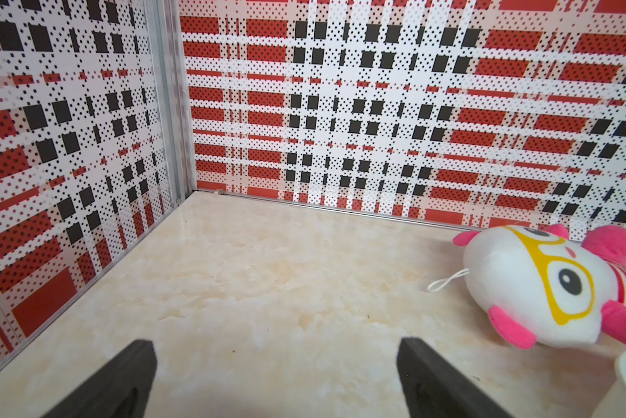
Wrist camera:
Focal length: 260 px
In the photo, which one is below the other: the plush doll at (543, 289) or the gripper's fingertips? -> the gripper's fingertips
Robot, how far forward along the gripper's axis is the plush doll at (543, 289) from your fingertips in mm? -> 119 mm
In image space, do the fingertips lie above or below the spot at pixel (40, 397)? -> above
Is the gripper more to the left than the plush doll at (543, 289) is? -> yes
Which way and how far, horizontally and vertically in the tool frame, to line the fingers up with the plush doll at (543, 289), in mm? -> right: 248 mm, down: 87 mm
